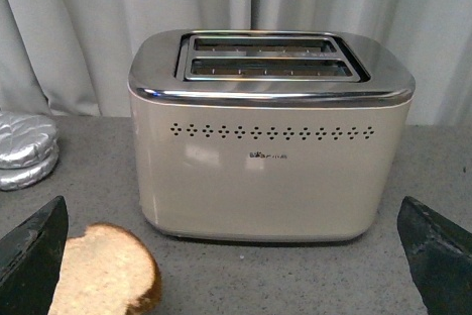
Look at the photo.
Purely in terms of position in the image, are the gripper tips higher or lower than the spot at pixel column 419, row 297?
higher
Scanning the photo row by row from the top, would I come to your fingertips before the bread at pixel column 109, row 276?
yes
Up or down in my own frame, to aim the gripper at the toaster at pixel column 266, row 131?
down
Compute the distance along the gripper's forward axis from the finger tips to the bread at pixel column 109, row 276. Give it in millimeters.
about 120mm
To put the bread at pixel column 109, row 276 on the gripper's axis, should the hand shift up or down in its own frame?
down
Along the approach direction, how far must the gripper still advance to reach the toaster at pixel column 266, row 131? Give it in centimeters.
about 21.0cm
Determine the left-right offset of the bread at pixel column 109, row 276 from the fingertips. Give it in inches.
left by 2.7in
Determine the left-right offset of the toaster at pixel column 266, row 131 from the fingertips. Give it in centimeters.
right by 5.4cm
